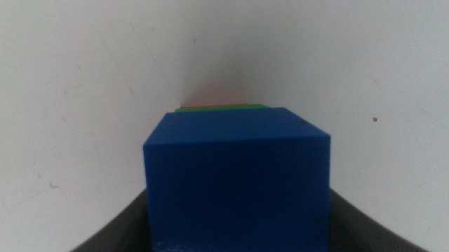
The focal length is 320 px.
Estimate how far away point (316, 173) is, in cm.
9.0
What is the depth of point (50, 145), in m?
0.219
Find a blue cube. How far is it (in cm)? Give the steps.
Pixel: (237, 161)
Edges: (146, 179), (328, 179)
Size in the image = 328 - 146 = 182 px
Physical size ≈ 5.2 cm
Distance = focal length × physical size / size in the image = 320 × 5.2 / 182 = 9.1 cm
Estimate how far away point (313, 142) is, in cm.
9.0
